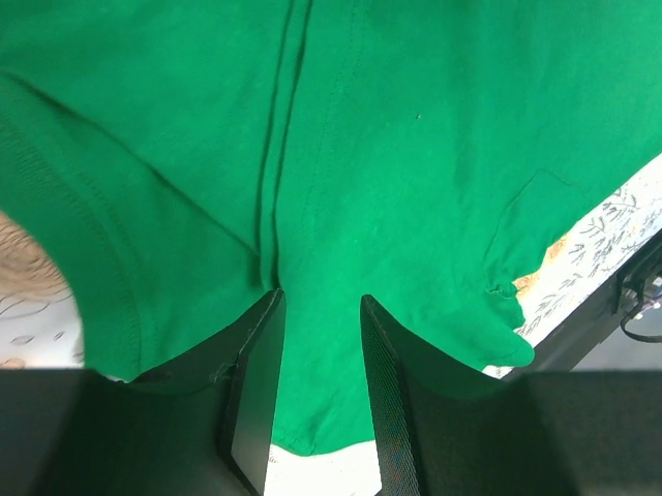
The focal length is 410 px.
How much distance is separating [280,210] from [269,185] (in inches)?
0.48

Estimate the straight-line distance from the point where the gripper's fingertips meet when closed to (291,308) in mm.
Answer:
55

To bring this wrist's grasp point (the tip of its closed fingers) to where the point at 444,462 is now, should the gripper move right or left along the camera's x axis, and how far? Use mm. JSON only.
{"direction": "right", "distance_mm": 17}

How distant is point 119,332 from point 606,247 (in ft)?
1.397

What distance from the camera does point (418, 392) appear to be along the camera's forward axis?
61mm

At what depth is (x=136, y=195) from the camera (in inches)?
5.52

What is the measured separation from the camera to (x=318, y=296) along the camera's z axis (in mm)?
207

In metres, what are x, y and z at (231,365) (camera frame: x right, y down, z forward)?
(-0.018, 0.023, 0.081)

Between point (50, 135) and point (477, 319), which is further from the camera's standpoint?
point (477, 319)

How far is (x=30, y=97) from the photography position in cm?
11.3

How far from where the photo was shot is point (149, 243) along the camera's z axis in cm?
15.1

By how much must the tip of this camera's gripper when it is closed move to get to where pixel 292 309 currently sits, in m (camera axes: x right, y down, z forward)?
(-0.014, 0.011, 0.052)

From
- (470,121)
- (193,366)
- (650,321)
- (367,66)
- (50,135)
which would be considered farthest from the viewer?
(650,321)

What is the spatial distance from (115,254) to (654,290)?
59.5 centimetres

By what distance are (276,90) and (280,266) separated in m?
0.074

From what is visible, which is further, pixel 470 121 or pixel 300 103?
pixel 470 121

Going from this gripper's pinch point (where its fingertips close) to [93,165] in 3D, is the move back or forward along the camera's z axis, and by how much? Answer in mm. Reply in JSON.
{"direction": "back", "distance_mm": 21}

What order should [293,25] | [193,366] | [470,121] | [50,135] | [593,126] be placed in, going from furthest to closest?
[593,126]
[470,121]
[293,25]
[50,135]
[193,366]

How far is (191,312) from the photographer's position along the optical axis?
172 millimetres

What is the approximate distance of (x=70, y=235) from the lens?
0.136 m

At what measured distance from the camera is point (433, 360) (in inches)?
3.32

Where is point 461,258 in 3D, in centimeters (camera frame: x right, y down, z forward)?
(9.1, 0.5, 26.4)

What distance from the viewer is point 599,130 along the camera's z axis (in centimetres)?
28.7

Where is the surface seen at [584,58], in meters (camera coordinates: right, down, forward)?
(0.158, -0.117, 0.242)

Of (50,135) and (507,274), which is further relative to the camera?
(507,274)

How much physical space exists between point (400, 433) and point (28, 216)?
5.10 inches

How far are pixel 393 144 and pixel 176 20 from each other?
4.17 inches
